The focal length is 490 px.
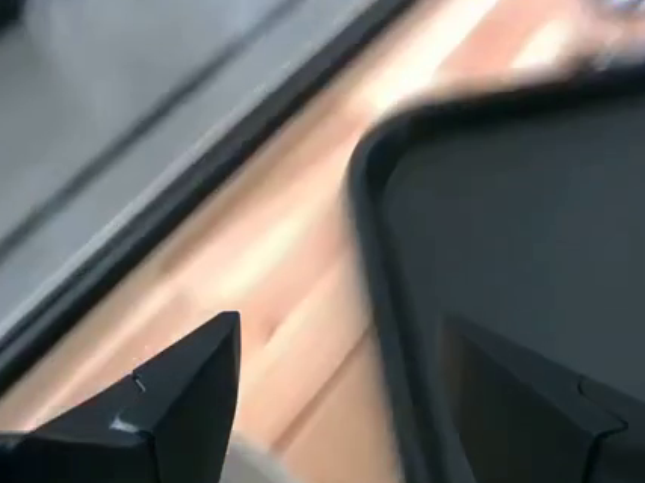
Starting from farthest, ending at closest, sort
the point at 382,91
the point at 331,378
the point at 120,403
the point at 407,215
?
the point at 382,91 → the point at 407,215 → the point at 331,378 → the point at 120,403

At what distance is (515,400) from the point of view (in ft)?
0.251

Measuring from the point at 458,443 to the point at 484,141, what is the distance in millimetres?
216

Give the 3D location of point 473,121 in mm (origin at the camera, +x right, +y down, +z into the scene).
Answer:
(109, -87, 363)

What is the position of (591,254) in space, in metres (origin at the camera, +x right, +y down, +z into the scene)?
(0.161, 0.008, 0.302)

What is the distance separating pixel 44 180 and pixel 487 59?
1295 millimetres

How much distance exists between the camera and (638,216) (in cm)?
31.4

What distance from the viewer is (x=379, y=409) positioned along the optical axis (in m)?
0.253

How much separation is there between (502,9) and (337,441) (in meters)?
0.425

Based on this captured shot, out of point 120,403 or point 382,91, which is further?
point 382,91

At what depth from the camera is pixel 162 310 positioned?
0.309 meters

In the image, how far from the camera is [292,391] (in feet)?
0.875

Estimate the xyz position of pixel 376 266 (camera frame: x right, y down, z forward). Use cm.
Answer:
(3.2, 1.5, 29.6)

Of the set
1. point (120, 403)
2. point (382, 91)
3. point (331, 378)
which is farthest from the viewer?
point (382, 91)

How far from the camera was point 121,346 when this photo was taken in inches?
11.65

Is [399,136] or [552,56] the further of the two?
[552,56]

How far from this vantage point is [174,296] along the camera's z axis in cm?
31.5

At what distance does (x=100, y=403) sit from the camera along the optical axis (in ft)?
0.208

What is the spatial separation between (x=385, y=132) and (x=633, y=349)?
0.197m

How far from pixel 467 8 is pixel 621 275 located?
0.309m

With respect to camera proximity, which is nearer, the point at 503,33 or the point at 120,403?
the point at 120,403

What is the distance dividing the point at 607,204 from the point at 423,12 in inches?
10.56

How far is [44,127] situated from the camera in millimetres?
1475
